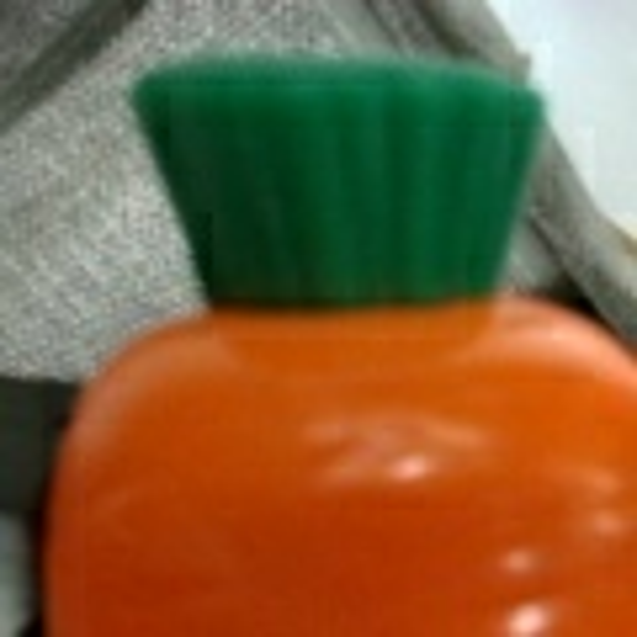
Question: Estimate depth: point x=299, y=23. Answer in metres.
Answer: 0.142 metres

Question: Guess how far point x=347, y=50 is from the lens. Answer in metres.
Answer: 0.143 metres

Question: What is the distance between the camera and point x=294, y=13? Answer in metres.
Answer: 0.142 metres

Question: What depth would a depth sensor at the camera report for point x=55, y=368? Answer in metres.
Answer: 0.165 metres

